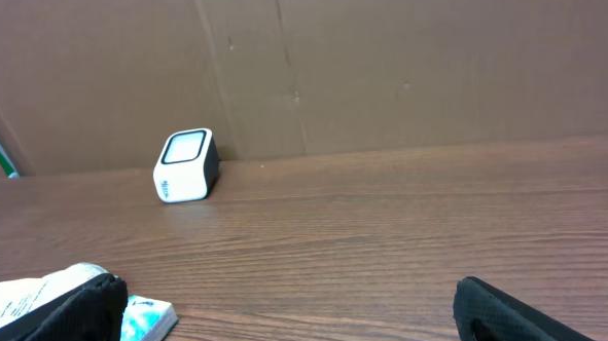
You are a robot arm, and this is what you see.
Tell me how far into the scene point 271,247 sits, measured from the camera.

0.416 meters

Now find how far point 500,264 is from point 170,68.

0.625 meters

distance camera point 170,68

0.643 meters

Are the camera and point 569,27 less than 1 meter apart?

yes

Estimate the distance between the camera and point 240,258.

0.405 meters

